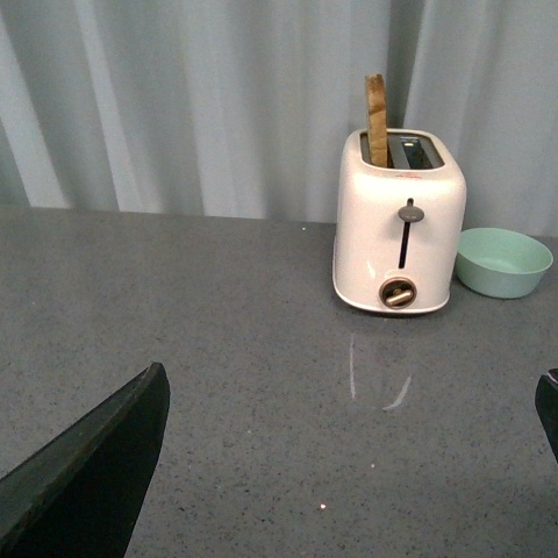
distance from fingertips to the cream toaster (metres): 0.358
